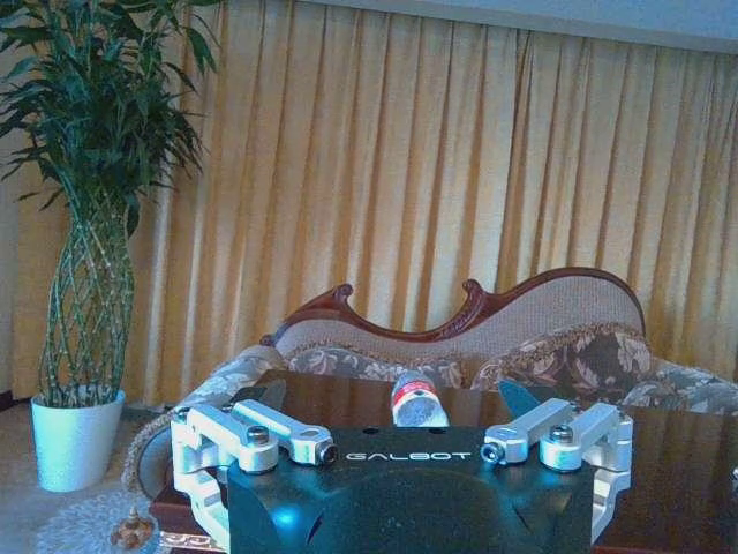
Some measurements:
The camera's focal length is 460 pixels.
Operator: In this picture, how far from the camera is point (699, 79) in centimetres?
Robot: 257
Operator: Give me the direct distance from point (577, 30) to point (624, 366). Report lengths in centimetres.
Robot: 183
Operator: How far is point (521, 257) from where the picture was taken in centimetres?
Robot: 259
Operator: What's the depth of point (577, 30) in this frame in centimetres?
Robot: 244
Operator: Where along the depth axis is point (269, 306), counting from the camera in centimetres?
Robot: 255
